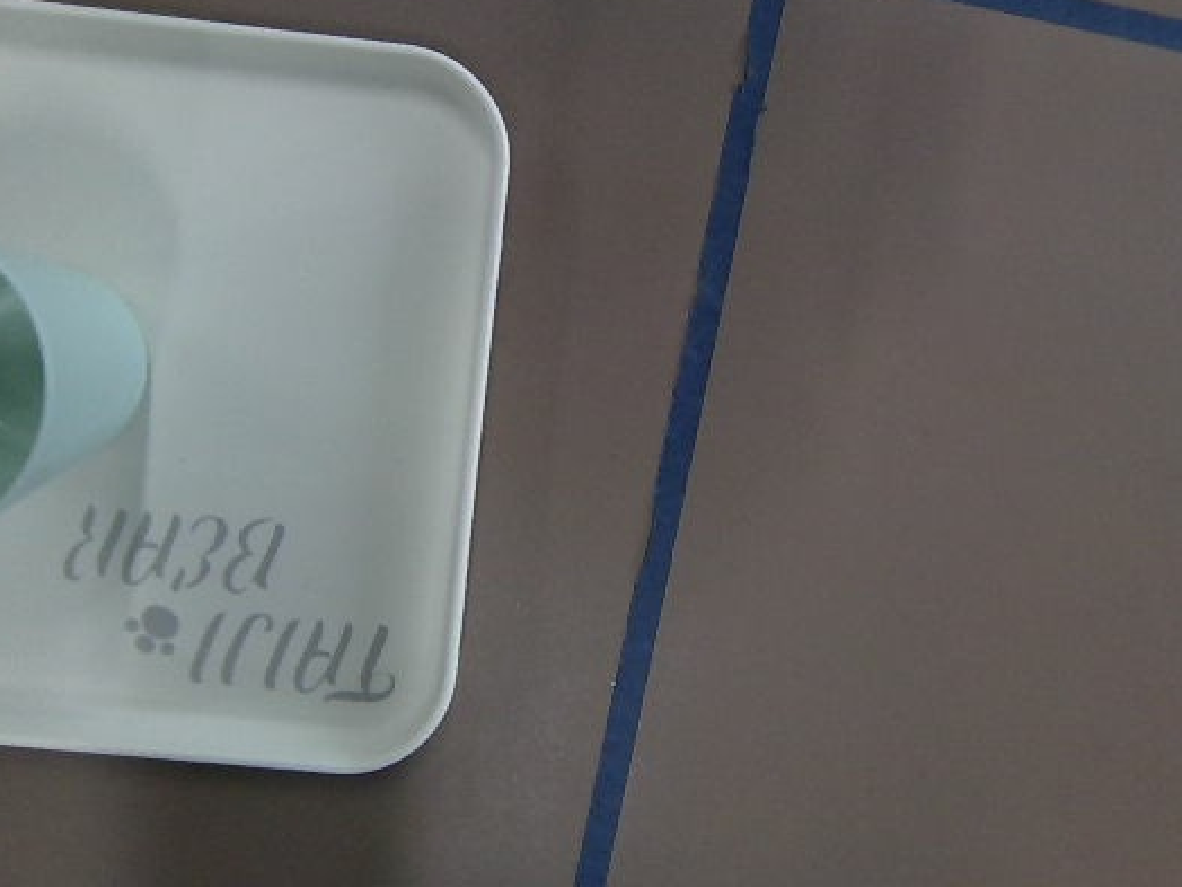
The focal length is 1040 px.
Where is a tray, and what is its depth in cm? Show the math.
Position in the image: (235, 587)
Edge pixels: (145, 754), (210, 24)
Span in pixels = √((210 - 145)² + (754 - 24)²) = 733 px
Real span ≈ 22.6 cm
Distance from the camera = focal length · real span / span in pixels = 1040 · 22.6 / 733 = 32.1 cm
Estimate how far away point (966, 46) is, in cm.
33.7
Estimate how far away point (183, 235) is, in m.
0.321
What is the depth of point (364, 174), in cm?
32.4
